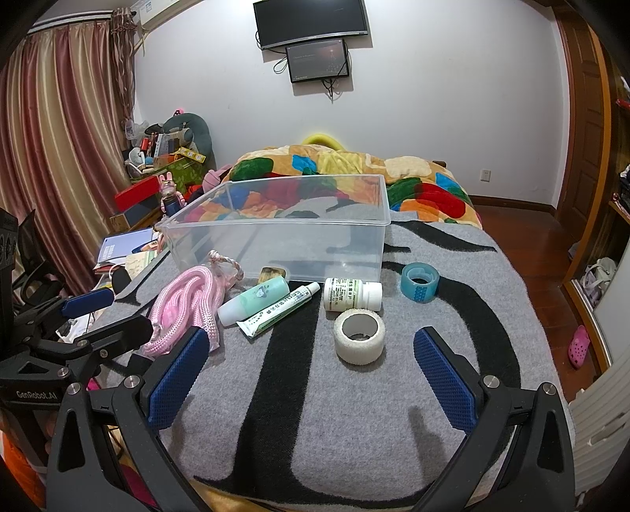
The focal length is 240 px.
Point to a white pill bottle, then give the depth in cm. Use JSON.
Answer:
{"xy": [352, 294], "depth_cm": 19.9}

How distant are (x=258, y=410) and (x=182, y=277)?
16.8cm

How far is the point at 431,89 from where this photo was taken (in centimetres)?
120.6

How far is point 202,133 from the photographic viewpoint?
1.594 m

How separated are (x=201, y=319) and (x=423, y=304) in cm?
20.4

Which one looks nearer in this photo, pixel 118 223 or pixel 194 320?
pixel 194 320

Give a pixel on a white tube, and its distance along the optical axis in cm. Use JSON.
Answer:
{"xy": [279, 309], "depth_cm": 21.1}

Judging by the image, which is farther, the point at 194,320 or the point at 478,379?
the point at 194,320

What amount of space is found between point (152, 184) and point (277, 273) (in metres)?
1.255

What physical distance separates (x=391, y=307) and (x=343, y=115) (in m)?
1.664

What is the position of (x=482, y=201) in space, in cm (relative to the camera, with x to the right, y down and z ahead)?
(143.1, -50.1, 159.7)

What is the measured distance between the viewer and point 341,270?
23.7 cm

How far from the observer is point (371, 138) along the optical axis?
154.6cm

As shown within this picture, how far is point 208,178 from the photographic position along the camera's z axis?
102.5 centimetres

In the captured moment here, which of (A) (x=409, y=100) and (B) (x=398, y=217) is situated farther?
(A) (x=409, y=100)

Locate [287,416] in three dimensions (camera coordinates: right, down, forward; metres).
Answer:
(-0.015, 0.103, 0.138)

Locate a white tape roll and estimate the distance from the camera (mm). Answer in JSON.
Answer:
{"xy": [358, 334], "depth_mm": 191}

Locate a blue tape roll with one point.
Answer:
(419, 282)

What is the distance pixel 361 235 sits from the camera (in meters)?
0.210

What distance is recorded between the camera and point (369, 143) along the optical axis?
1.574 m

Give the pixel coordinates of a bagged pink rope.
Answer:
[185, 303]

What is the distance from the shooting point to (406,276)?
222mm

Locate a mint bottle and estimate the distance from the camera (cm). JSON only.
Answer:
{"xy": [254, 301], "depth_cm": 21.5}
